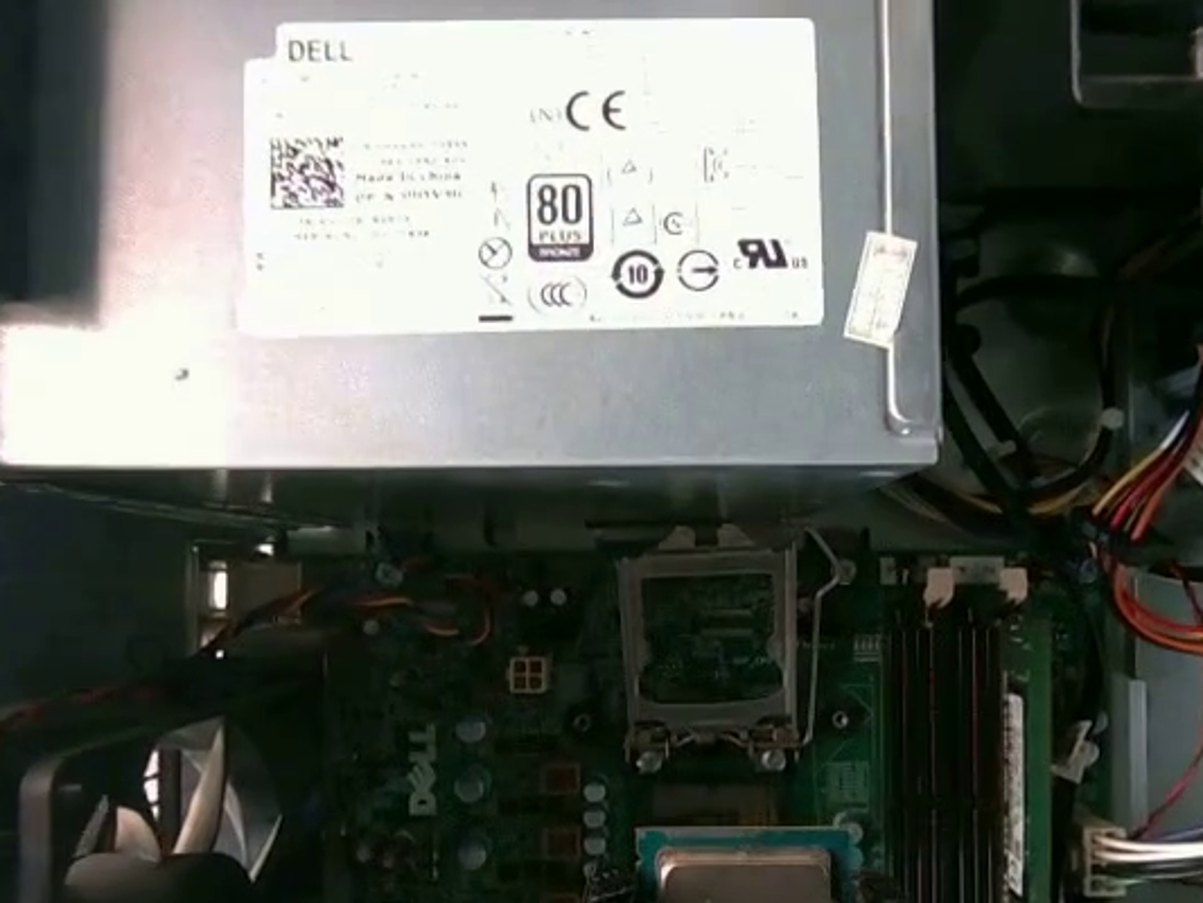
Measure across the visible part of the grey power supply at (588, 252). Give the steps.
Real size ≈ 12.2 cm
Endpoints: (34, 252), (935, 252)
Size in the image = 935 - 34 = 901 px
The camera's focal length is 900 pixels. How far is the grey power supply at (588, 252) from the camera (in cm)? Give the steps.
Distance = focal length * real size / size in the image = 900 * 12.2 / 901 = 12.2 cm
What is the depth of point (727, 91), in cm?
12.2
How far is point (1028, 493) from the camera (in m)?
0.257
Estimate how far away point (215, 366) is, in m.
0.119
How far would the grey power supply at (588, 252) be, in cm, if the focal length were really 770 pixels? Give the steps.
Distance = focal length * real size / size in the image = 770 * 12.2 / 901 = 10.4 cm
